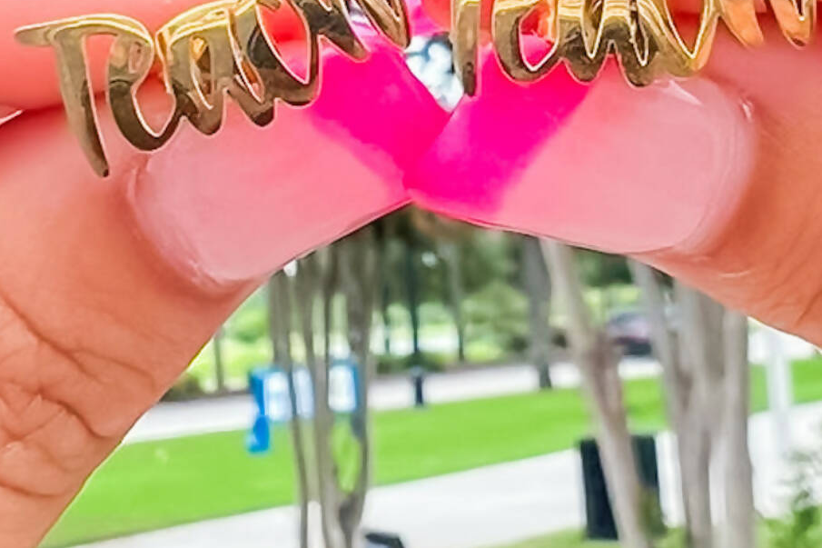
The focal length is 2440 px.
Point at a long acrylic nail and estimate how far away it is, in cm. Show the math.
Location: (593, 161)
Endpoints: (419, 161), (753, 157)
Size in pixels = √((753 - 419)² + (161 - 157)²) = 334 px
Real size ≈ 1.8 cm
Distance = focal length · real size / size in pixels = 2440 · 1.8 / 334 = 13.1 cm
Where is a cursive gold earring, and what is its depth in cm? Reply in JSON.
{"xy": [219, 46], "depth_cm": 12.3}
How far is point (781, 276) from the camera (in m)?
0.136
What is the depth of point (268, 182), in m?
0.129
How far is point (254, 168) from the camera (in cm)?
12.9
